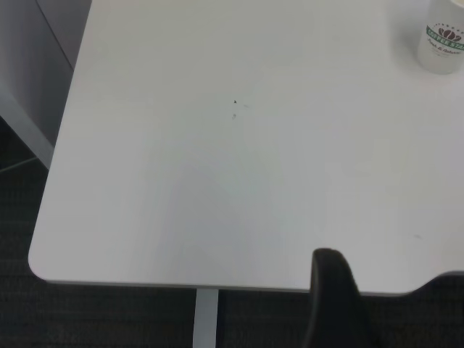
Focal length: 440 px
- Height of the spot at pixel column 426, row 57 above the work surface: 0.016 m
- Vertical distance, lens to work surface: 0.473 m
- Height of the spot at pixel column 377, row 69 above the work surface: 0.000 m
